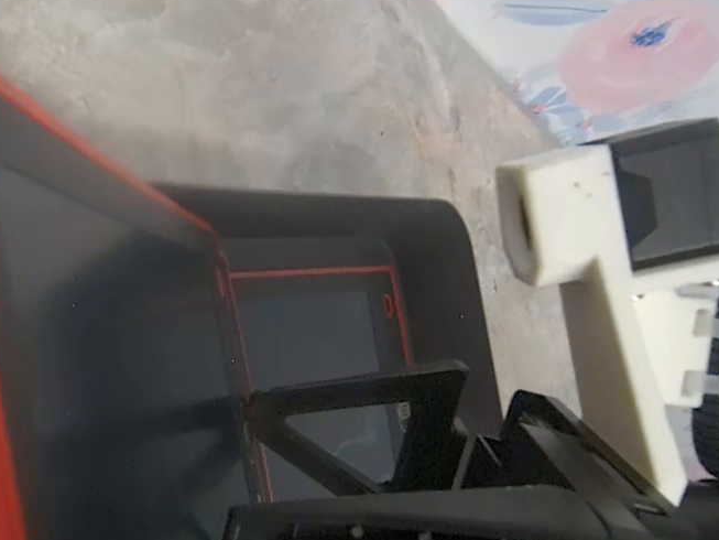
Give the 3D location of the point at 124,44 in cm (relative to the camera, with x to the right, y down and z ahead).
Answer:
(-9.6, -8.5, 29.3)

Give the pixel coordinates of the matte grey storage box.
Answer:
(365, 217)

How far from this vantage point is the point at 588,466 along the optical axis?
0.222 m

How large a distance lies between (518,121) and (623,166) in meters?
0.456

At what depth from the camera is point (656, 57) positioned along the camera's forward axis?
0.705m

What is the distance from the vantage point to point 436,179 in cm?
51.9

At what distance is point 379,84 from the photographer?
0.475 metres

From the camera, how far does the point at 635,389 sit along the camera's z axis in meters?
0.223

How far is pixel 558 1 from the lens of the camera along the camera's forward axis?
632 mm

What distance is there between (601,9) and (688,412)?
46.2 centimetres

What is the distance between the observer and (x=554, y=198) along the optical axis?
218 millimetres

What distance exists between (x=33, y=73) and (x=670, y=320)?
0.209m

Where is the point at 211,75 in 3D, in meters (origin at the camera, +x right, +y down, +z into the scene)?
(-0.069, -0.082, 0.339)

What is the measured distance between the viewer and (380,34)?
48.9 centimetres
